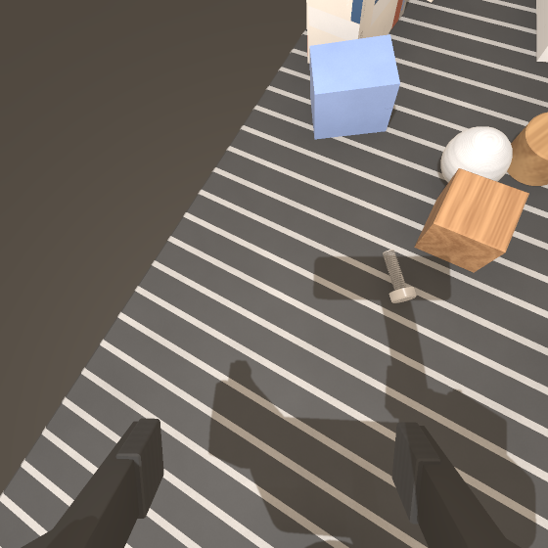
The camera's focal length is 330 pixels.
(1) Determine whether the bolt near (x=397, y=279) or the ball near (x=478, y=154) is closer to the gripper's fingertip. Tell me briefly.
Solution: Go with the bolt.
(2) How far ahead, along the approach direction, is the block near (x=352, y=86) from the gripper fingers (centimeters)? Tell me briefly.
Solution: 13.4cm ahead.
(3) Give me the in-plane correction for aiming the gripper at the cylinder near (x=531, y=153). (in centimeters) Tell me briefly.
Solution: 15.8cm right and 11.6cm up, roughly.
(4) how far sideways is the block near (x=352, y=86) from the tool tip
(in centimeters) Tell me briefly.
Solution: It comes to 4.7cm right.
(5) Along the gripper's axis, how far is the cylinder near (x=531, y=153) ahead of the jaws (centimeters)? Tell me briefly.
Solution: 12.0cm along the approach axis.
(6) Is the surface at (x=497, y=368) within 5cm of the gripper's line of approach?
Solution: No.
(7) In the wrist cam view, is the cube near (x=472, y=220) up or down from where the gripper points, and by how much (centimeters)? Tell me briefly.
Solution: Move 7.5cm up.
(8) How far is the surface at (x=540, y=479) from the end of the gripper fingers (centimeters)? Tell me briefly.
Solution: Approximately 16.4cm.
